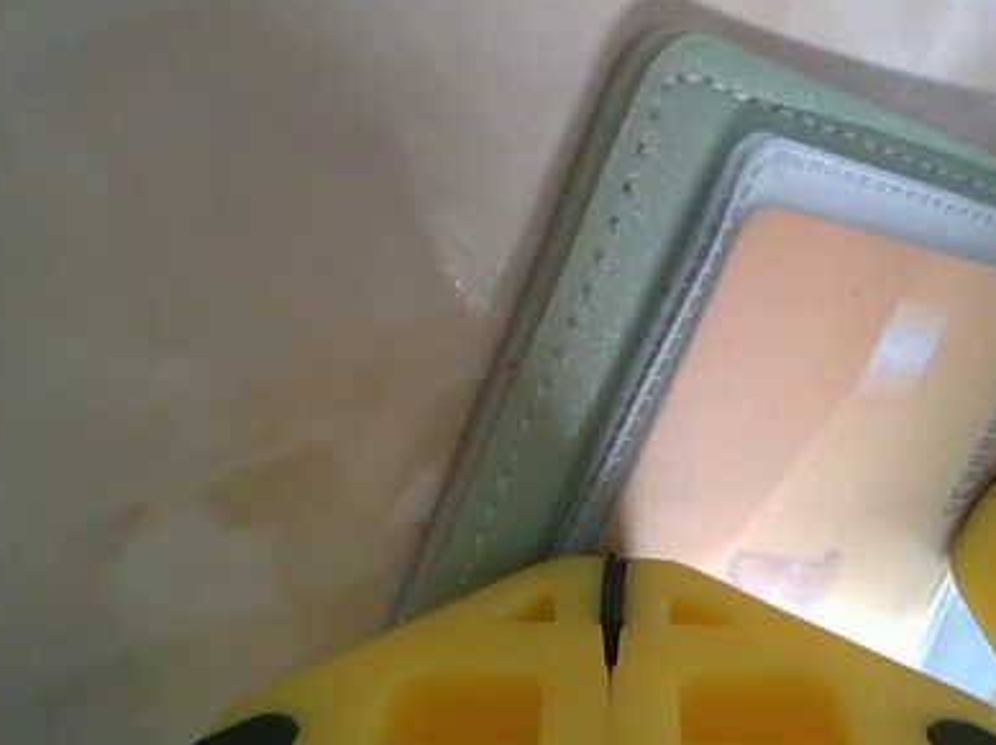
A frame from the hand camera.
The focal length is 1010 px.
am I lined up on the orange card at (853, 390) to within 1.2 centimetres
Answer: No
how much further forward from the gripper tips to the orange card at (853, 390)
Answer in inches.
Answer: ~0.5 inches
